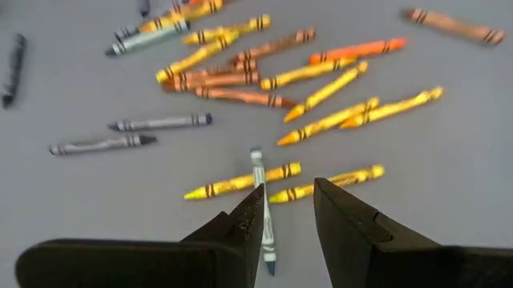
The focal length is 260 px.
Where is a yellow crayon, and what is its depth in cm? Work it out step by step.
Pixel: (319, 96)
Opposite edges: (283, 120), (367, 64)
Apparent size = sqrt((367 - 283)^2 + (120 - 64)^2) = 101 px
Actual size ≈ 9.2 cm
Distance = focal length * actual size / apparent size = 260 * 9.2 / 101 = 23.7 cm
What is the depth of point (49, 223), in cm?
20.1
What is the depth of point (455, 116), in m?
0.214
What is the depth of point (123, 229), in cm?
19.6
